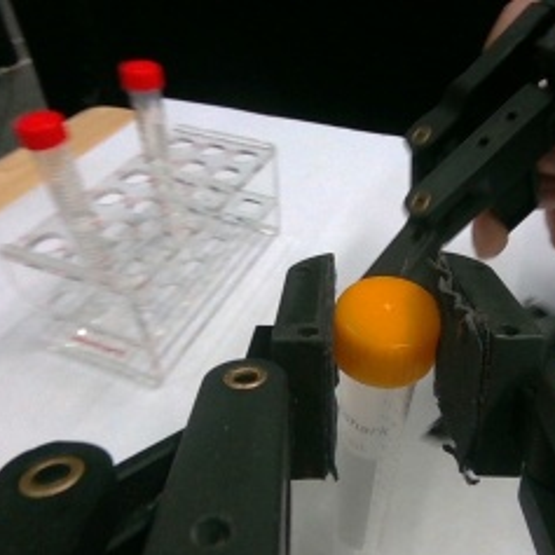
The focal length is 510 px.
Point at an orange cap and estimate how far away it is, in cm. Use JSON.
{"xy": [387, 317], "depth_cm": 9.1}
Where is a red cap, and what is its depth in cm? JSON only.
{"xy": [38, 127], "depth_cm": 23.1}
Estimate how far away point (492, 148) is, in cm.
14.6
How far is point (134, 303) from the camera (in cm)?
23.6
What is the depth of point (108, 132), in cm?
54.3
